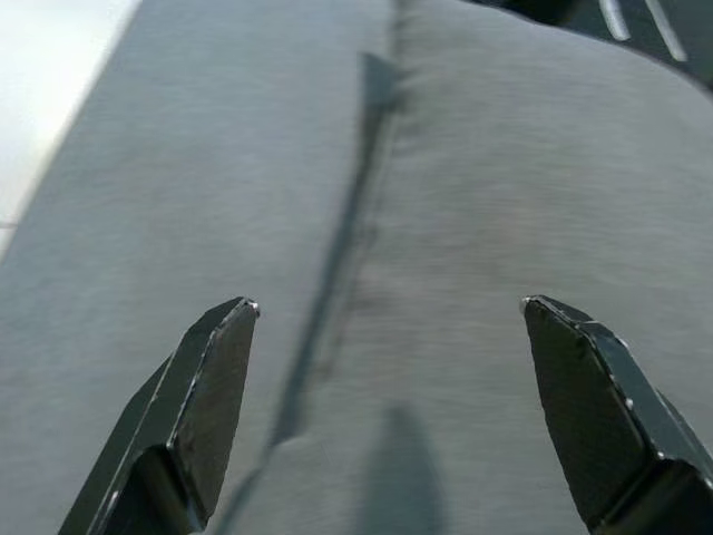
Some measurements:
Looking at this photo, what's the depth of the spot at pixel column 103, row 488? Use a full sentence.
The spot at pixel column 103, row 488 lies at roughly 6 centimeters from the camera.
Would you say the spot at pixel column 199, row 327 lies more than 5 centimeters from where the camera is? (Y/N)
Y
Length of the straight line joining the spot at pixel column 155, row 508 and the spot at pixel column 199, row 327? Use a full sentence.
The vector from the spot at pixel column 155, row 508 to the spot at pixel column 199, row 327 has a length of 3 centimeters.
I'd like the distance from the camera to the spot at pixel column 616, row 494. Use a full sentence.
Seen from the camera, the spot at pixel column 616, row 494 lies at a depth of 7 centimeters.
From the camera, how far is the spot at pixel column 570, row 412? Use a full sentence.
The range from the camera to the spot at pixel column 570, row 412 is 9 centimeters.
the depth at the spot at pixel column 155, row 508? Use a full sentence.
The camera's distance to the spot at pixel column 155, row 508 comes out to 7 centimeters.
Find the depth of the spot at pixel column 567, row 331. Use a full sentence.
By my estimate, the spot at pixel column 567, row 331 is 9 centimeters from the camera.
